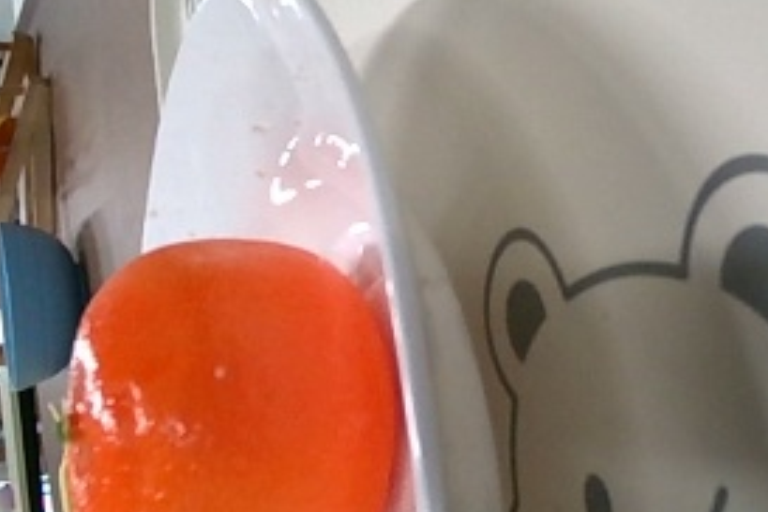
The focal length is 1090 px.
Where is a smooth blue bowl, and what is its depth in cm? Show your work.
Pixel: (43, 291)
Endpoints: (36, 228), (51, 376)
Size in the image = √((51 - 36)² + (376 - 228)²) = 149 px
Real size ≈ 11.5 cm
Depth = focal length × real size / size in the image = 1090 × 11.5 / 149 = 84.1 cm
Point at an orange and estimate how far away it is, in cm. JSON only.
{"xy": [232, 392], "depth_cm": 18.3}
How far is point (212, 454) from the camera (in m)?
0.181
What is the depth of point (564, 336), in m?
0.197
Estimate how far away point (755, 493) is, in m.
0.153
